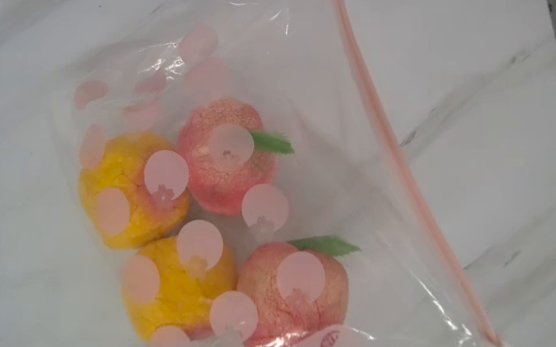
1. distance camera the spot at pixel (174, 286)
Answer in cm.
Approximately 21.5 centimetres.
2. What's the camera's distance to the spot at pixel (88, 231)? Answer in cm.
Approximately 27.7 centimetres.
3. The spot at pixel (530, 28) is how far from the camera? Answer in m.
Approximately 0.313 metres.
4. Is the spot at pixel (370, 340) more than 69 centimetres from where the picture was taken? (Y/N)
N.
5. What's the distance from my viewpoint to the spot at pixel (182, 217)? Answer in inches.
Approximately 8.9 inches.
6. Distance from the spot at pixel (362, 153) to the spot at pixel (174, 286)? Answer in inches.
Approximately 6.2 inches.
